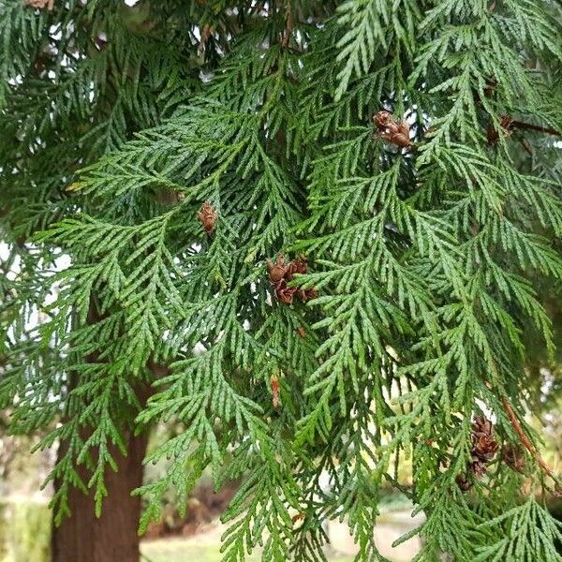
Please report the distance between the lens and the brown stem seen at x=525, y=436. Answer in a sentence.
Relative to the camera, the brown stem seen at x=525, y=436 sits at a depth of 28.6 centimetres.
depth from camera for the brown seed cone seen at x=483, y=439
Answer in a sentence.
The range from the camera to the brown seed cone seen at x=483, y=439 is 28.8 centimetres.
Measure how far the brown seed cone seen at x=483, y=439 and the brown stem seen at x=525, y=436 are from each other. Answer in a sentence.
A straight line from the brown seed cone seen at x=483, y=439 to the brown stem seen at x=525, y=436 would be 1.2 centimetres long.
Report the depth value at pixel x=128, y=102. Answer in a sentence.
The range from the camera to pixel x=128, y=102 is 34.0 centimetres.
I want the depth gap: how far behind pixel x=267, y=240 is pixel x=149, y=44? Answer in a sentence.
The distance from the camera to pixel x=149, y=44 exceeds that to pixel x=267, y=240 by 5.2 centimetres.
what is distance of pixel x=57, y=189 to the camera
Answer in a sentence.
Relative to the camera, pixel x=57, y=189 sits at a depth of 36.2 centimetres.
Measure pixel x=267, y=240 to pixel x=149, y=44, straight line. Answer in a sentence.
Pixel x=267, y=240 and pixel x=149, y=44 sit about 9.6 centimetres from each other.
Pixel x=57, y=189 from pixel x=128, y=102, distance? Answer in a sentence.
The 3D distance between pixel x=57, y=189 and pixel x=128, y=102 comes to 4.6 centimetres.
